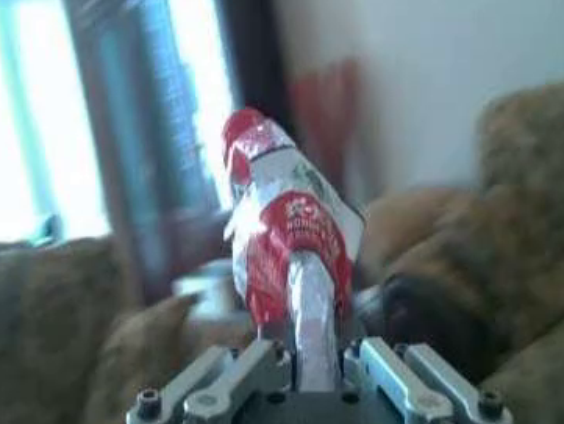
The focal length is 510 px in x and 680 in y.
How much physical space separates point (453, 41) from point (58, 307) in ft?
5.937

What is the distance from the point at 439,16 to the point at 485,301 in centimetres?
115.2

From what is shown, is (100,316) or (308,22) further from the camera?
(308,22)

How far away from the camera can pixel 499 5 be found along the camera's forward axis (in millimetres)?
2094

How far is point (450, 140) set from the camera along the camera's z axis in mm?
2351

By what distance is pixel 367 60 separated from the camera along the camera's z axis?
258.7 centimetres

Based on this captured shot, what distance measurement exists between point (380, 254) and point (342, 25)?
3.460ft

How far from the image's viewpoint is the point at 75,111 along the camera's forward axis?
3.832 m

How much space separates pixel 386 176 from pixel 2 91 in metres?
2.719

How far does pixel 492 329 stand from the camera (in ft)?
4.909

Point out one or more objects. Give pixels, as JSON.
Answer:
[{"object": "bottle", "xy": [285, 237]}]

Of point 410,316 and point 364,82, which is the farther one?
point 364,82

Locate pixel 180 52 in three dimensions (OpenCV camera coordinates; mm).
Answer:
(-625, -737, 3085)

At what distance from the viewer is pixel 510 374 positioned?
1.403 meters

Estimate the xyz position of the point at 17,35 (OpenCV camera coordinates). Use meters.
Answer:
(-1.917, -0.962, 3.602)

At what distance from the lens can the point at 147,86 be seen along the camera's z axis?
3.397 meters

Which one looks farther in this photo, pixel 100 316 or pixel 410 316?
pixel 100 316

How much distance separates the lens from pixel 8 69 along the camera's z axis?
11.661 ft
